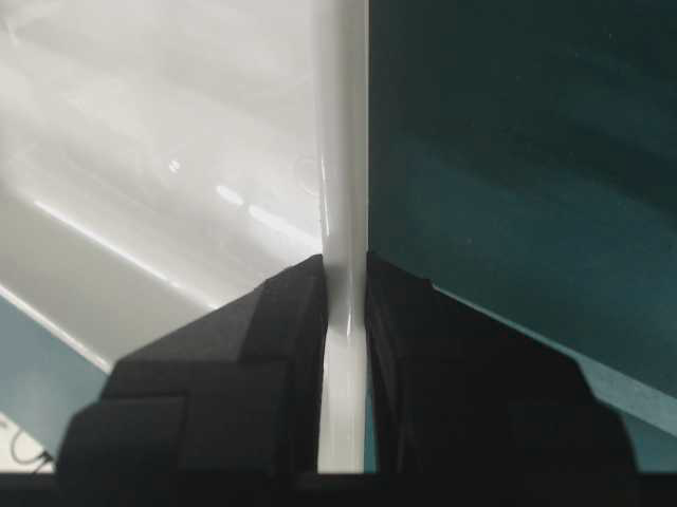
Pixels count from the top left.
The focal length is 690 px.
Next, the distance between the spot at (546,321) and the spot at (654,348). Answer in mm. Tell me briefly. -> A string stretched from the spot at (546,321) to the spot at (654,348) would measure 29 mm.
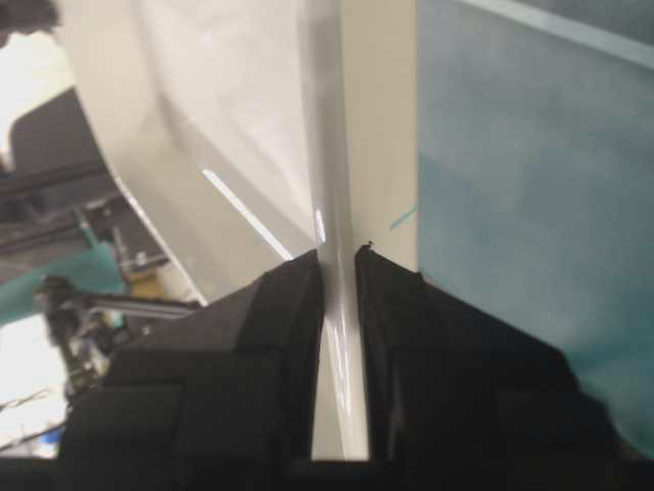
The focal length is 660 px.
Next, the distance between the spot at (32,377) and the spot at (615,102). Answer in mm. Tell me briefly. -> A string stretched from the spot at (32,377) to the spot at (615,102) would measure 3005 mm.
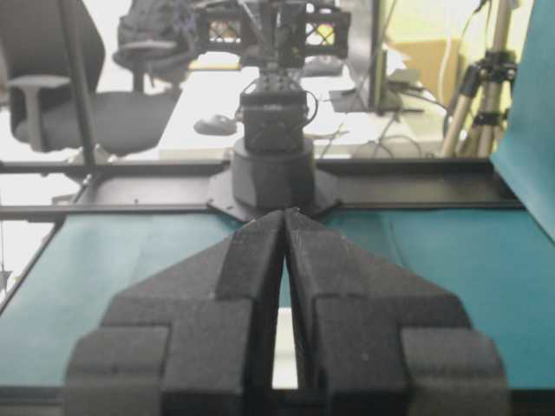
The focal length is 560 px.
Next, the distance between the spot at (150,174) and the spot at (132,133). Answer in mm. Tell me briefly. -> A string stretched from the spot at (150,174) to the spot at (132,133) would measure 820 mm.
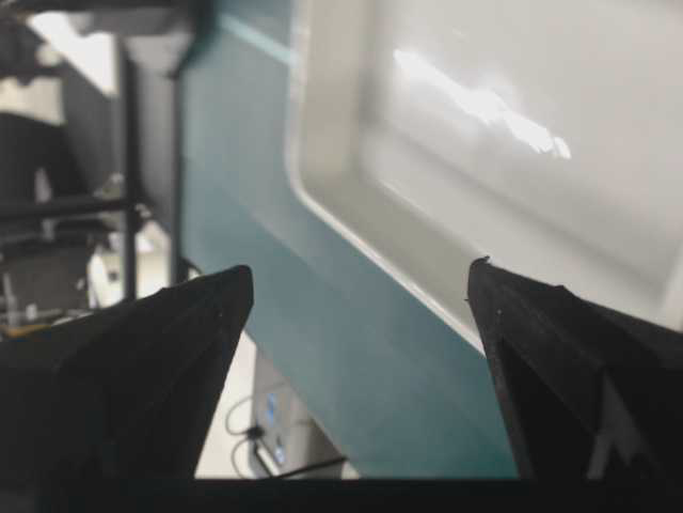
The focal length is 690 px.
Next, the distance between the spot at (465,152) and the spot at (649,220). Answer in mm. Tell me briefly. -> A string stretched from the spot at (465,152) to the spot at (649,220) would measure 113 mm.
